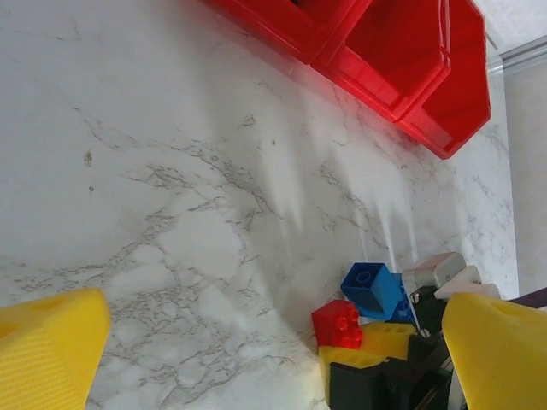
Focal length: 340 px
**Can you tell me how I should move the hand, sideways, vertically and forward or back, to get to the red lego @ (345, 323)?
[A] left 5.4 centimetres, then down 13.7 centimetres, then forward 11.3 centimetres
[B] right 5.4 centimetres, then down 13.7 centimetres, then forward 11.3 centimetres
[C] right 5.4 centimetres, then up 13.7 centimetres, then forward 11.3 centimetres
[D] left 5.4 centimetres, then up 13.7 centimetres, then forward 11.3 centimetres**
[B]

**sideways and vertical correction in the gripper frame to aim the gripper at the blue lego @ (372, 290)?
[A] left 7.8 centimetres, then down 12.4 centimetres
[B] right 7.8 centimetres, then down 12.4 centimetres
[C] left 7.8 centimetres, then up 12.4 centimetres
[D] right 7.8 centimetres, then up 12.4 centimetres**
[B]

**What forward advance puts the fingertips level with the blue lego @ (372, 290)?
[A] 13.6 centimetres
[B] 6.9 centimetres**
[A]

